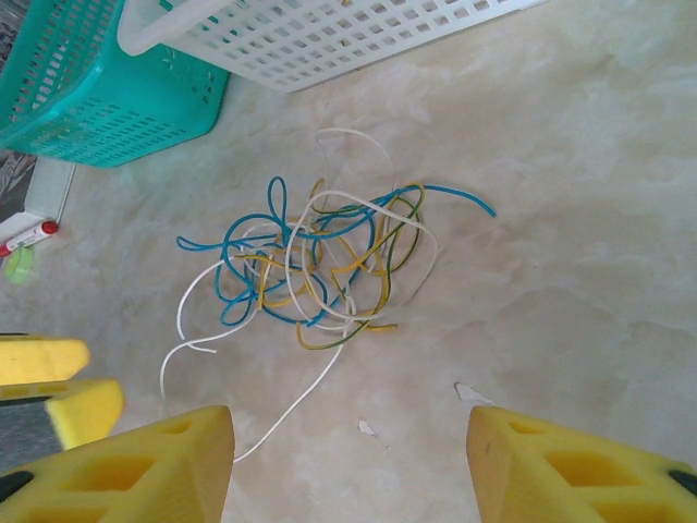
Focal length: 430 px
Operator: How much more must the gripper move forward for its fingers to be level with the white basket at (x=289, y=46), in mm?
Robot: About 201 mm.
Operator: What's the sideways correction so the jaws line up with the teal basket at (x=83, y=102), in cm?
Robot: Left 18 cm.
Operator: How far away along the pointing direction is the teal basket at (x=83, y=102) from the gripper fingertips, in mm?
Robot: About 237 mm.
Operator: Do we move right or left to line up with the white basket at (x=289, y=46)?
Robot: Left.
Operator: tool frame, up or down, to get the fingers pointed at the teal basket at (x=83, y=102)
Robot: Up.
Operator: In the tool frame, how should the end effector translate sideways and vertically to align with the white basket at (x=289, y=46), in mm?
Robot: Left 33 mm, then up 79 mm.
